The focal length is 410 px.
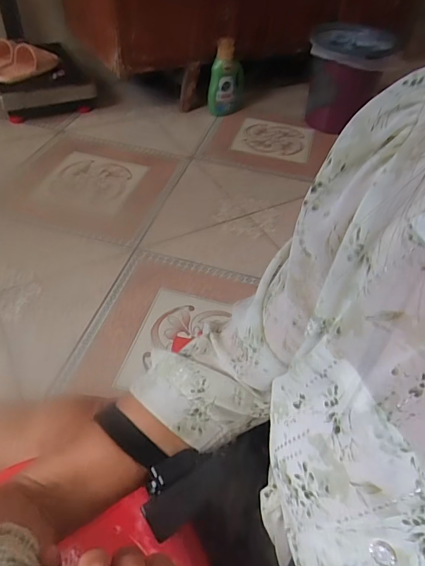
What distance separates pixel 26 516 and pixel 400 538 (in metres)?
0.252

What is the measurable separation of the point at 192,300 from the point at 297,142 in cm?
76.4

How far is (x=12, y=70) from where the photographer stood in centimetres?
126.9

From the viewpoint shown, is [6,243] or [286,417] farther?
[6,243]

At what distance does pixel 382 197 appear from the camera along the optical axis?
214 mm

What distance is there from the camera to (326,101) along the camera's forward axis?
54.36 inches

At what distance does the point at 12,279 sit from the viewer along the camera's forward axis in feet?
2.779

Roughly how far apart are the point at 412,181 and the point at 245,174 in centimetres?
102.2

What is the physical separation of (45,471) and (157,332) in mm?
468

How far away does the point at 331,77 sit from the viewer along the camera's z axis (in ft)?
4.267

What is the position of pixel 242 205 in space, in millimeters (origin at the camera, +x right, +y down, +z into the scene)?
(78, -203, 1072)

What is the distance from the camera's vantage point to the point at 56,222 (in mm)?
987

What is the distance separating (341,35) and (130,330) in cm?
123.9

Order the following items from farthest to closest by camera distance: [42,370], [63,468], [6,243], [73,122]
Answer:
[73,122]
[6,243]
[42,370]
[63,468]

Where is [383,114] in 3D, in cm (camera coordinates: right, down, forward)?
(9.0, -8.8, 21.6)

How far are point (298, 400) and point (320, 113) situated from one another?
1343 millimetres

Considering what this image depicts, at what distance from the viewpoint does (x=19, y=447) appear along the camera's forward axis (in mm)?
522

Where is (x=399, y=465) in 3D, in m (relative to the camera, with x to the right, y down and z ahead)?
(0.097, 0.094, 0.213)

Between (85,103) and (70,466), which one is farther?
(85,103)

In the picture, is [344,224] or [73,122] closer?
[344,224]

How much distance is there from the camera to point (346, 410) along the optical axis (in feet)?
0.752

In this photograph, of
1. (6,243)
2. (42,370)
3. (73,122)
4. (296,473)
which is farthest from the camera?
(73,122)

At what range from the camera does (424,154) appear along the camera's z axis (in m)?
0.203
